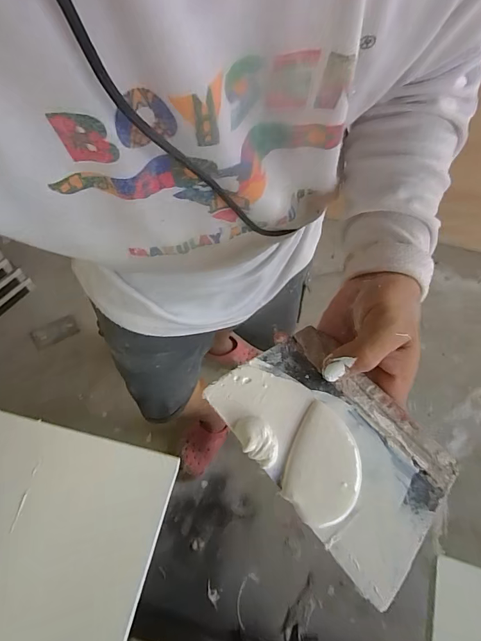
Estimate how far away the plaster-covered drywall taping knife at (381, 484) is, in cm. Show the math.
Edges: (224, 374), (401, 588)
Real span across the line of sight ≈ 16.7 cm
Apparent span = sqrt((401 - 224)^2 + (588 - 374)^2) = 278 px
Focal length ≈ 370 px
Distance from the camera = focal length * real span / apparent span = 370 * 16.7 / 278 = 22.2 cm
